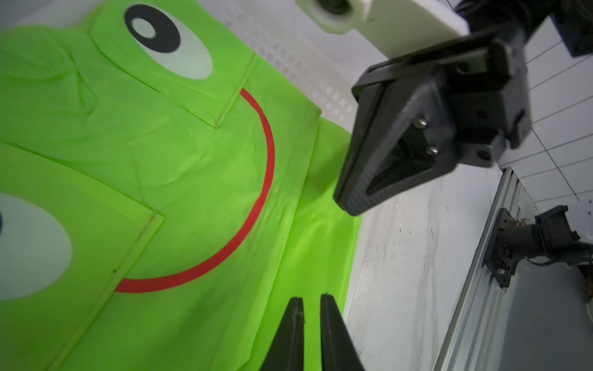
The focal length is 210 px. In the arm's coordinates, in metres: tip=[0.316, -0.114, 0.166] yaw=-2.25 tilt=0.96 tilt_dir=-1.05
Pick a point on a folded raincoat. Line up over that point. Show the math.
Folded raincoat: at (192, 176)
Going straight down, the gripper lands at: (258, 293)
Gap right in the image ≈ -0.059 m
Gap up in the image ≈ 0.076 m
Image right, in the arm's axes = (cos(yaw), sin(yaw)) = (cos(-2.25), sin(-2.25)) = (-0.628, -0.778)
Image up, in the arm's axes = (-sin(yaw), cos(yaw)) = (0.778, -0.628)
Move = gap right * image right + gap up * image up = -0.059 * (-0.628, -0.778) + 0.076 * (0.778, -0.628) = (0.096, -0.002) m
New position = tip + move = (0.316, -0.114) + (0.096, -0.002) = (0.412, -0.116) m
Distance to move = sqrt(0.096^2 + (-0.002)^2) = 0.096 m
Lined up before moving (within 0.02 m)? 0.096 >= 0.02, so no
